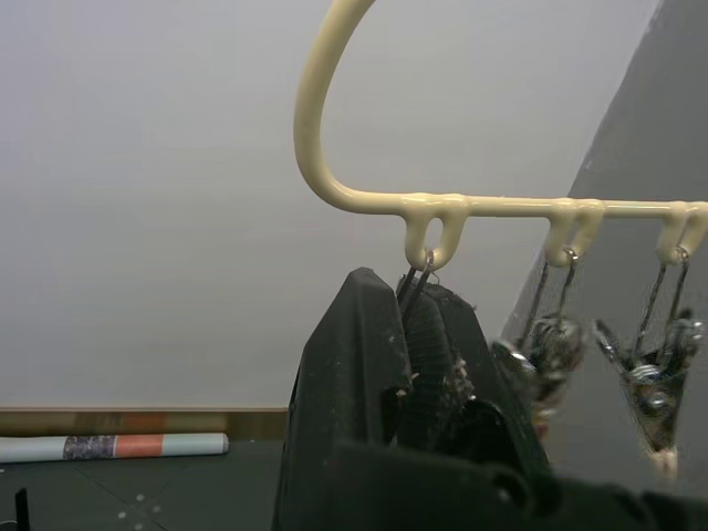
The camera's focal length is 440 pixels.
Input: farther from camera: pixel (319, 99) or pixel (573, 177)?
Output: pixel (573, 177)
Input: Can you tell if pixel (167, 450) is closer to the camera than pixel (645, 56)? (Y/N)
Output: N
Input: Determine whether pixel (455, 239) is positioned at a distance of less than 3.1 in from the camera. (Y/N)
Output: N
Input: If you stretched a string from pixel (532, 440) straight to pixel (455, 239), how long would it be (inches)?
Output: 2.3 in
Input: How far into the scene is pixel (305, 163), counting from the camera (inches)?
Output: 3.6 in
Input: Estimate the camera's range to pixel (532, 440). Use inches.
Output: 2.4 in
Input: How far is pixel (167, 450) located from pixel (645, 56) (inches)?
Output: 48.1 in
